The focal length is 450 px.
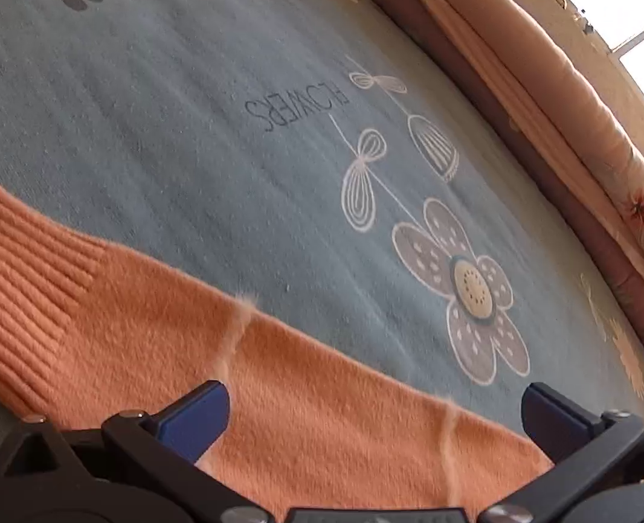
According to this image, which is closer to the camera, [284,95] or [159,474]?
[159,474]

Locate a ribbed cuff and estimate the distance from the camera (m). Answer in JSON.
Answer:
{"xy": [0, 295], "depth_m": 0.129}

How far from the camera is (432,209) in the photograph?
0.398 meters

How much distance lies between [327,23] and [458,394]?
0.448 m

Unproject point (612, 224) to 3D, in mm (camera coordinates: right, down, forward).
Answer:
(539, -75, 714)

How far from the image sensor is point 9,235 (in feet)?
0.467

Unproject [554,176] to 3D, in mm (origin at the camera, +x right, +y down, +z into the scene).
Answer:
(417, -160, 728)

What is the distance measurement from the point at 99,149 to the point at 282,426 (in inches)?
6.30

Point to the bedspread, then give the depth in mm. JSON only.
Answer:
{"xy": [170, 83], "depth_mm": 261}

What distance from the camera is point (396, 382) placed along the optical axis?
0.236 meters

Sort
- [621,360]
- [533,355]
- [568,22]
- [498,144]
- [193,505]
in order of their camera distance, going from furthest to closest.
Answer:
[568,22], [498,144], [621,360], [533,355], [193,505]

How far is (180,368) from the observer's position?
168 millimetres

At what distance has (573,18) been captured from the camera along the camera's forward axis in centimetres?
176.4

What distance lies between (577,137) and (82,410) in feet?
2.662

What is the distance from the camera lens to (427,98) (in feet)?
1.870

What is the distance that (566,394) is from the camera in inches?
15.09

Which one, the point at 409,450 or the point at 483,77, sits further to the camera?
the point at 483,77

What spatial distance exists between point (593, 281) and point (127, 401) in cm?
76.3

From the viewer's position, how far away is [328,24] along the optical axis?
0.496m
